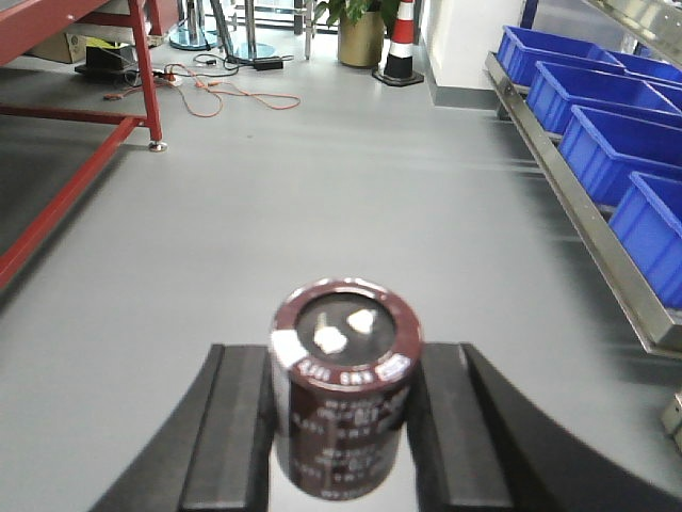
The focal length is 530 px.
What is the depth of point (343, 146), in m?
2.356
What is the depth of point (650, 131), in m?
1.662
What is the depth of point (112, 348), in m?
1.454
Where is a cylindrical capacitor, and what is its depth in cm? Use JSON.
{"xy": [346, 336], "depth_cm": 11.1}
